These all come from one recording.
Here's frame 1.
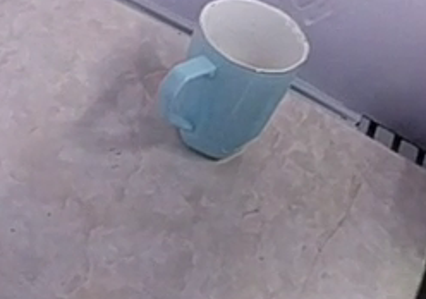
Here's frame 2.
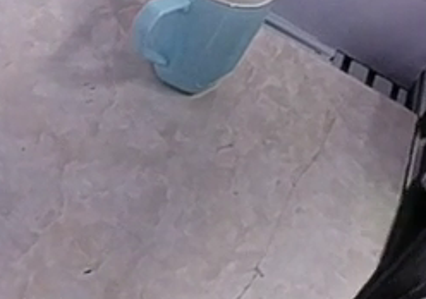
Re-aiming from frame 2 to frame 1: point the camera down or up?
Up.
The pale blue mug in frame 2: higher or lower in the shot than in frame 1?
Higher.
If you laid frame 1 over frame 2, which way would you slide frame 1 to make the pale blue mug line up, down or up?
Up.
